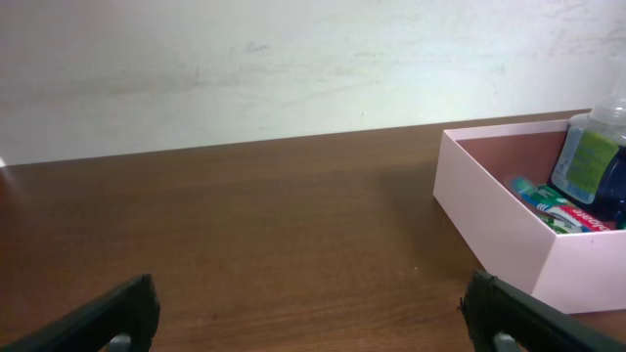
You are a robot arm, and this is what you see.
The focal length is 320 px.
Operator: Give me the direct distance from the spot at pixel (600,66) to the spot at pixel (602,212). [mm]
Robot: It comes to 424 millimeters.
Operator: What distance is the spot at pixel (326,49) from the camera at? [mm]
Robot: Depth: 556 millimeters.
Operator: I'd like the distance from the camera to the spot at pixel (600,66). [mm]
Robot: 607 millimeters, roughly.
Operator: distance camera the spot at pixel (364,173)
[mm]
Robot: 492 millimeters or so.
Operator: Which is nearest the camera out of the spot at pixel (229,292) and the spot at pixel (252,58)?
Robot: I'd say the spot at pixel (229,292).
Operator: Is the spot at pixel (602,212) out past 500 millimeters from the camera? (yes/no)
Robot: no
Operator: Depth of the spot at pixel (269,231) from the viewer? [mm]
Robot: Looks like 390 millimeters.
Operator: What distance separates the spot at pixel (364,173) from the spot at pixel (229,292)? [mm]
Robot: The distance is about 269 millimeters.
